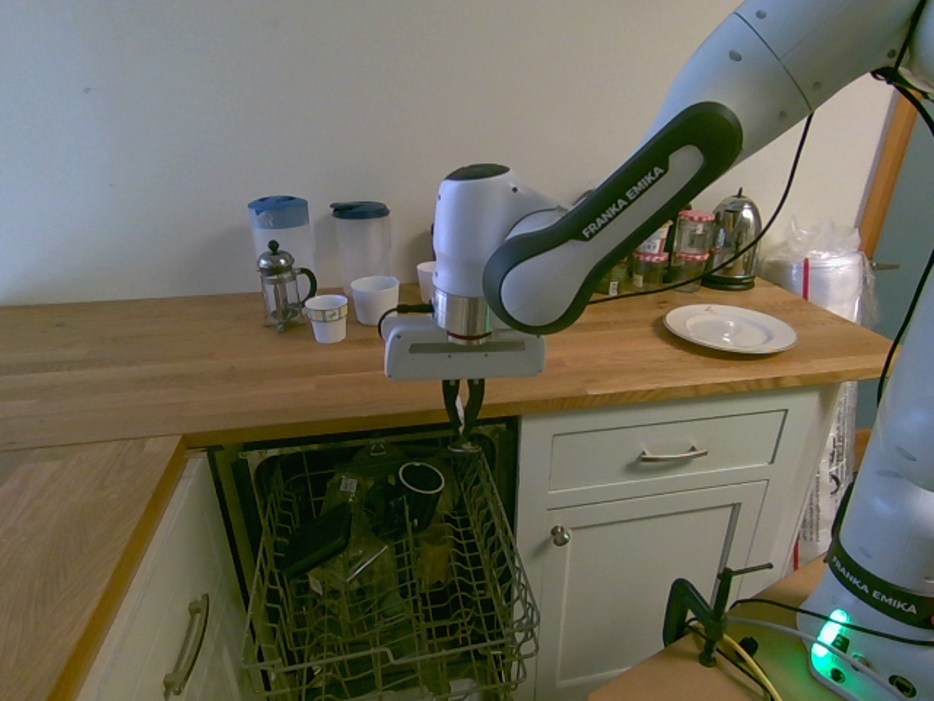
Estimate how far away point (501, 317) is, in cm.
56.4
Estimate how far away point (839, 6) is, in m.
0.436
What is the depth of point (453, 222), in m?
0.610
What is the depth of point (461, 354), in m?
0.711
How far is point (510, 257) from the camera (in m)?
0.532
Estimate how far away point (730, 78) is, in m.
0.472
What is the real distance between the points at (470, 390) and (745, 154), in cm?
40.7
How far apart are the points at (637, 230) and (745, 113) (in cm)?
12.3
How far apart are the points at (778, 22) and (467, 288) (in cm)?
35.9
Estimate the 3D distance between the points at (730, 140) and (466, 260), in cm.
27.2
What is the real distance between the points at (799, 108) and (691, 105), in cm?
9.3
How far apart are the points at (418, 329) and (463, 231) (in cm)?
13.7
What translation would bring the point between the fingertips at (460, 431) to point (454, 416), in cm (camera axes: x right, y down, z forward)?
-0.7, -2.3, -2.8
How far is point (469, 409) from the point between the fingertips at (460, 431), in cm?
4.6
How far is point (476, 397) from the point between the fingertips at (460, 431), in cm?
6.6
